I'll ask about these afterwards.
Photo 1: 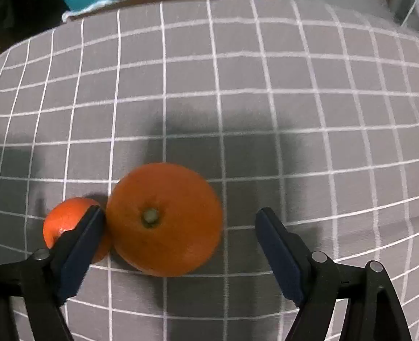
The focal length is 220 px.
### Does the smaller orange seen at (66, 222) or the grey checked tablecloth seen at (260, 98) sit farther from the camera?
The grey checked tablecloth is farther.

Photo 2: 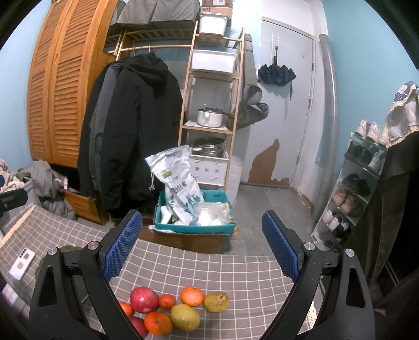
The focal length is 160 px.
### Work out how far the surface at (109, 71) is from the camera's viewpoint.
Close to 23.2 in.

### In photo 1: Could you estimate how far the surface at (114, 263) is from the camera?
The depth is 5.5 in.

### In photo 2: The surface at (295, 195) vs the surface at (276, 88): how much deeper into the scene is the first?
Around 10.5 in, I think.

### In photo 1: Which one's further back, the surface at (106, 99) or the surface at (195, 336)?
The surface at (106, 99) is the farther one.

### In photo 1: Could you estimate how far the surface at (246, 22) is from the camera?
Somewhere near 6.1 in.

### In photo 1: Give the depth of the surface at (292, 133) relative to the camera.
Maybe 6.1 in.

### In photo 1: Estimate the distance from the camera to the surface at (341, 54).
Roughly 6.1 in from the viewpoint.

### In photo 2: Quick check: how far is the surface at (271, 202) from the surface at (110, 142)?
Around 59.0 in, point to point.

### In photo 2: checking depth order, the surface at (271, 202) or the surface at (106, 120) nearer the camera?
The surface at (106, 120), I think.

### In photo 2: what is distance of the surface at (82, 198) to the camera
Maybe 33.3 in.

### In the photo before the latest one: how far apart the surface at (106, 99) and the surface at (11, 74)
Somewhere around 5.7 in.

